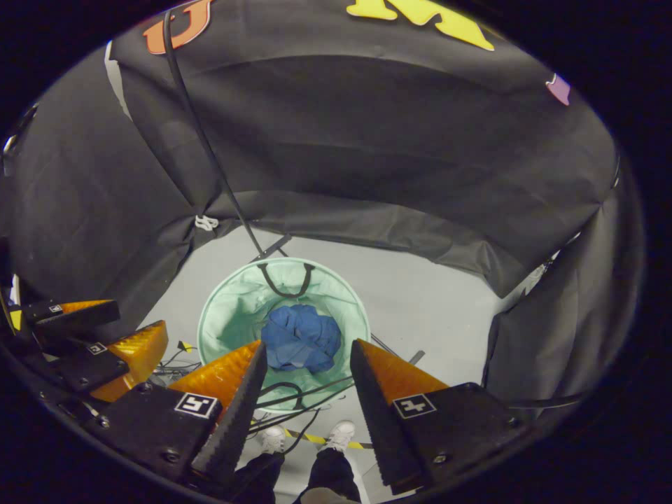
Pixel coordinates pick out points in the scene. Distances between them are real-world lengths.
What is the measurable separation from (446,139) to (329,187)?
1.326 feet

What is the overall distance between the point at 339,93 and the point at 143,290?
1.315 meters

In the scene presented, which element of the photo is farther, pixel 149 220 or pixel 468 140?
pixel 149 220

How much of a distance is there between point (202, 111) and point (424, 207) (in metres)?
0.768

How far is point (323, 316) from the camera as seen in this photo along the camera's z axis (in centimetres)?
63.2

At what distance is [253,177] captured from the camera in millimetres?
661

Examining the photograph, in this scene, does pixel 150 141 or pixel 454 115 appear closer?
pixel 454 115

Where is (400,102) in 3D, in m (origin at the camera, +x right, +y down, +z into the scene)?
(0.158, -0.380, 0.386)

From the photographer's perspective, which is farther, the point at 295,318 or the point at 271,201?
the point at 271,201

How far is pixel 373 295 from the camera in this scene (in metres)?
0.876

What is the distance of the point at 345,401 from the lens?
595 millimetres

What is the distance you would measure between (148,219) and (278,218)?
0.635 meters

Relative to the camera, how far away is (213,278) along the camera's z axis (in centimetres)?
99.3

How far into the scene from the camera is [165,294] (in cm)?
95.6

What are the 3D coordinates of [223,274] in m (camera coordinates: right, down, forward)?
(-0.548, 0.126, 0.999)

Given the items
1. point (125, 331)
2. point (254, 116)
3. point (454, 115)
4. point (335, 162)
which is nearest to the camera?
point (454, 115)

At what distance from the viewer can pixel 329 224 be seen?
2.986 ft

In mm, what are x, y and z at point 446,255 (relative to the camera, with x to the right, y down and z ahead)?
(485, 13, 902)

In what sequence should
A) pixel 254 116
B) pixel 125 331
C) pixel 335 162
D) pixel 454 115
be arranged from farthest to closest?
pixel 125 331
pixel 335 162
pixel 254 116
pixel 454 115

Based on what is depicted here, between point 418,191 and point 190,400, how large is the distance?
2.447 feet

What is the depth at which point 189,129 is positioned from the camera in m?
0.470

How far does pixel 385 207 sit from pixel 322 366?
63.9 centimetres

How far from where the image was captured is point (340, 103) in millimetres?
418
